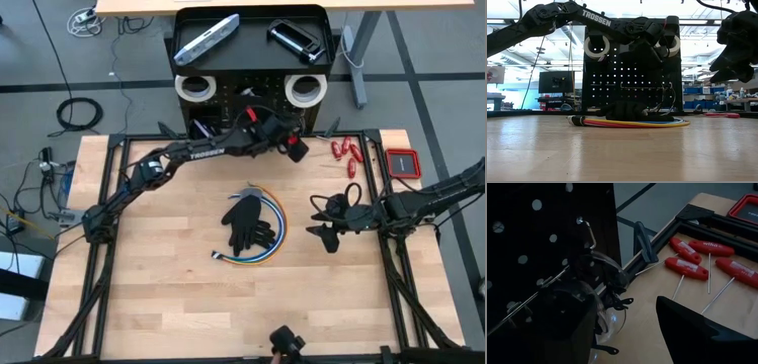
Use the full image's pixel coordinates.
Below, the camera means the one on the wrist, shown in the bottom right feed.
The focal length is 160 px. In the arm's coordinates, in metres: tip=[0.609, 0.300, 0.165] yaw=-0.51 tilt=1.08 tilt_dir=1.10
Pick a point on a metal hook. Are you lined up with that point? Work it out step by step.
Metal hook: pixel (592, 237)
Spot straight below the gripper: (627, 361)
Error right in the picture ≈ -0.031 m
Error up in the picture ≈ 0.095 m
Picture right, in the arm's axes = (cos(yaw), sin(yaw)) = (cos(-0.51), sin(-0.51)) = (0.873, -0.488)
Picture up, in the arm's axes = (-sin(yaw), cos(yaw)) = (0.488, 0.873)
Move = error right × picture right + error up × picture up = -0.031 × (0.873, -0.488) + 0.095 × (0.488, 0.873) = (0.019, 0.098) m
New position = tip + move = (0.609, 0.300) + (0.019, 0.098) = (0.628, 0.398) m
Length of the move = √(0.019² + 0.098²) = 0.100 m
Lined up (within 0.02 m)? 0.100 ≥ 0.02, so no
